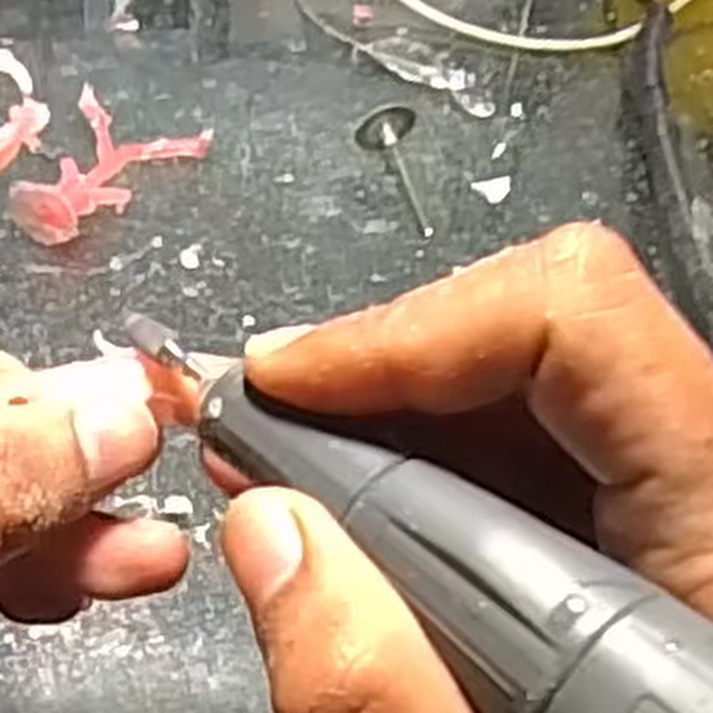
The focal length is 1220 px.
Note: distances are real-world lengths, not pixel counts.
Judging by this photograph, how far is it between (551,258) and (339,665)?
0.055 meters

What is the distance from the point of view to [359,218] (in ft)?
1.273

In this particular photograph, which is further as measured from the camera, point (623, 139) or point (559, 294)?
point (623, 139)

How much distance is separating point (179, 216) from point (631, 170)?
15.9 centimetres

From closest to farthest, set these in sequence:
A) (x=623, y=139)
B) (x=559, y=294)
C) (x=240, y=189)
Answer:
(x=559, y=294)
(x=240, y=189)
(x=623, y=139)

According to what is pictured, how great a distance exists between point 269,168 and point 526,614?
279mm

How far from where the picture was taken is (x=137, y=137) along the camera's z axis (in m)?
0.401

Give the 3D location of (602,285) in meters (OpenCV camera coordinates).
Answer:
(0.029, -0.008, 0.151)

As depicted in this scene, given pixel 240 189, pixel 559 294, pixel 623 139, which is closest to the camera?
pixel 559 294

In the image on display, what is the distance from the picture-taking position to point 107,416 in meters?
0.188

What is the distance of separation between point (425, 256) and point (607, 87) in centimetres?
12.9

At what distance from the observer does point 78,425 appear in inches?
7.20

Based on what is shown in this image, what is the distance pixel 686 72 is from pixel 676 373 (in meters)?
0.361

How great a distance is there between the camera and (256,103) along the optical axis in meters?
0.426

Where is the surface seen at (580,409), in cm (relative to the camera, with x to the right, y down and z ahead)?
(2.7, 0.6, 15.2)

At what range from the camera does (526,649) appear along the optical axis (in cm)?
14.0

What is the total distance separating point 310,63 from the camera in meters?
0.448

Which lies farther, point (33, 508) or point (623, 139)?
point (623, 139)

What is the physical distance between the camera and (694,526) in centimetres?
15.0

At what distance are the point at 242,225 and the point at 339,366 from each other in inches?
8.58

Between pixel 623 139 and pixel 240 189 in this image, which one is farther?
pixel 623 139

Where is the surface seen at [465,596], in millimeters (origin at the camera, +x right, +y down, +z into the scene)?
(13, 29, 147)

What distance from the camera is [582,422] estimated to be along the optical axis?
0.500 feet
